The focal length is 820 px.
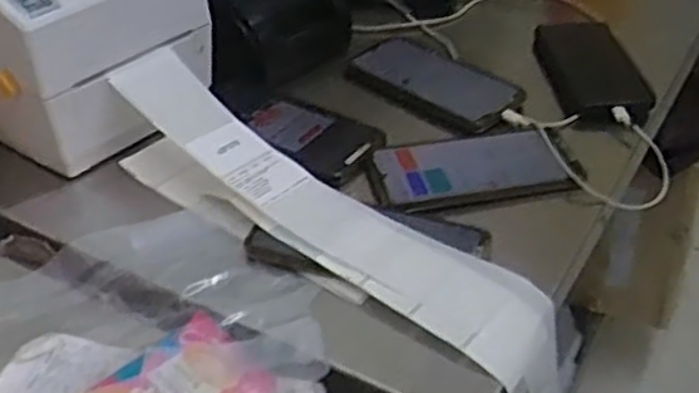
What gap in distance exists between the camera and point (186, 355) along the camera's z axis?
0.54m

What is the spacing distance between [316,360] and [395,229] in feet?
0.42

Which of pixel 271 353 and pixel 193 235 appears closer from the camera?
pixel 271 353

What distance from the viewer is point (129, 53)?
670 mm

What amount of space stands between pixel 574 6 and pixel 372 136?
345 mm

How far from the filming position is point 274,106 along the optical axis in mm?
745

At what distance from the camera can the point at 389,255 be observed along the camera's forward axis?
0.58m

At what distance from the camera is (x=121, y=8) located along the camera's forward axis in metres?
0.65

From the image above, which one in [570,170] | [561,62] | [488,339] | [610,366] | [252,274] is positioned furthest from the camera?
[610,366]

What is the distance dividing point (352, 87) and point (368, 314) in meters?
0.30

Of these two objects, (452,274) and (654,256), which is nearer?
(452,274)

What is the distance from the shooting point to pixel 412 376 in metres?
0.55

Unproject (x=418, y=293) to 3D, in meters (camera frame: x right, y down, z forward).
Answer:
(0.047, 0.066, 0.555)

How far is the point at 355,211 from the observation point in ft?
2.03

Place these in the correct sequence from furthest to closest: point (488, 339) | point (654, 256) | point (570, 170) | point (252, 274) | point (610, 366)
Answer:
point (610, 366), point (654, 256), point (570, 170), point (252, 274), point (488, 339)

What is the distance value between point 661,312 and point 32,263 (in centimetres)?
102.0

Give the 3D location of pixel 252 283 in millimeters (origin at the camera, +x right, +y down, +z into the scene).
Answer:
(-70, 63, 595)

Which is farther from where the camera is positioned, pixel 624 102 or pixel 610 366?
pixel 610 366

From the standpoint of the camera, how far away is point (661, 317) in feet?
4.34

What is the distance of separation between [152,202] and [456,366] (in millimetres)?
312

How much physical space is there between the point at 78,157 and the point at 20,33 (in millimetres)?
112

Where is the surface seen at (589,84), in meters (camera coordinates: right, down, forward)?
(0.227, -0.106, 0.763)

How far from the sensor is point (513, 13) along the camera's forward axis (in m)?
0.98
